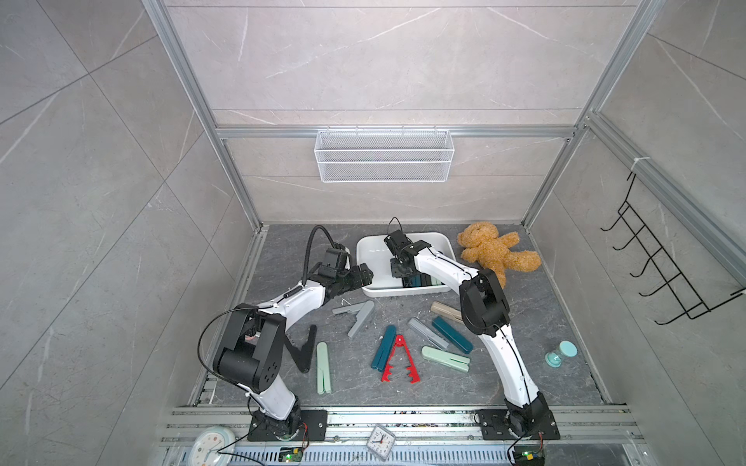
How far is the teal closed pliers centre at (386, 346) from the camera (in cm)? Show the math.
Physical size ≈ 14.5 cm
Edge pixels: (378, 369), (393, 324)
Size in pixels = √((393 − 378)² + (369 − 324)²) = 47 px
Focal length ≈ 280 px
Depth = focal length × physical size ÷ size in pixels = 280 × 14.5 ÷ 47 = 86.4 cm
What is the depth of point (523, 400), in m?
0.645
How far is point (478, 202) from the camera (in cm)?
119.2
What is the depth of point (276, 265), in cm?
109.6
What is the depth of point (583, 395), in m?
0.803
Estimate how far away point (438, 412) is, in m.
0.784
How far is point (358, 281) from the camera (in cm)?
83.6
